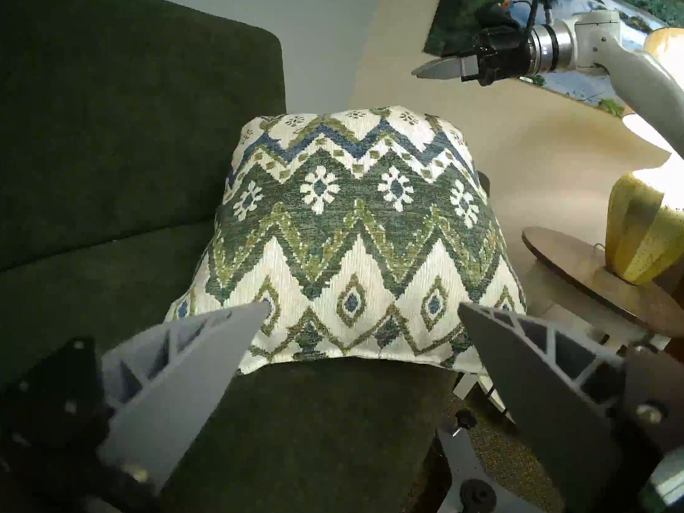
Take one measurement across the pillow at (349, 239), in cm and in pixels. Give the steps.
Real span ~ 33.3 cm
Edges: (211, 239), (503, 239)
Span in pixels = 503 - 211 = 292 px
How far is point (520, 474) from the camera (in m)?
0.83
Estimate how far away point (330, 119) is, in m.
0.41
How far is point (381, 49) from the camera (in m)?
1.58
